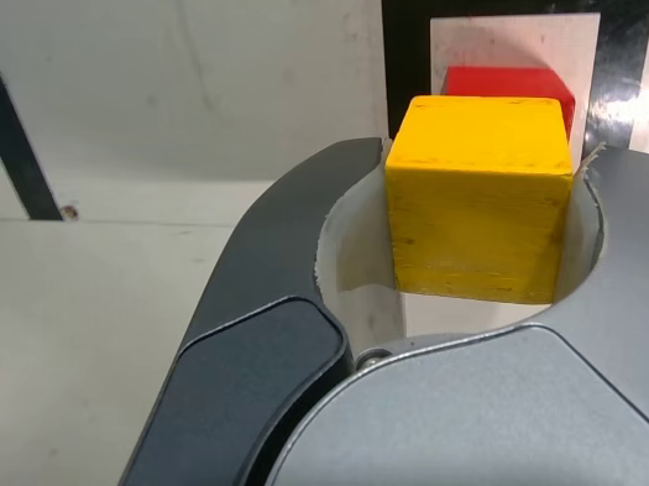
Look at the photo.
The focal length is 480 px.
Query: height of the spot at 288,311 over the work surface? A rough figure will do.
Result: 135 mm
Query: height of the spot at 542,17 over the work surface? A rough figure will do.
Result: 0 mm
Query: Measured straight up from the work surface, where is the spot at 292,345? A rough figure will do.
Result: 141 mm
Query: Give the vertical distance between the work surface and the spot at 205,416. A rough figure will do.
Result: 151 mm
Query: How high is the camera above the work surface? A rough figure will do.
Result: 189 mm
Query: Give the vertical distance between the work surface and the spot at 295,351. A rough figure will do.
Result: 142 mm
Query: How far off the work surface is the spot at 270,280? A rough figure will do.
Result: 129 mm
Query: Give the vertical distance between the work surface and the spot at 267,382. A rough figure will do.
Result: 147 mm
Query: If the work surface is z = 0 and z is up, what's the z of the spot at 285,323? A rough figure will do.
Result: 137 mm
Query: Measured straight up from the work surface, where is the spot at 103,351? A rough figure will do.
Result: 0 mm
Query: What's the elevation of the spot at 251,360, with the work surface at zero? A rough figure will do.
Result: 143 mm
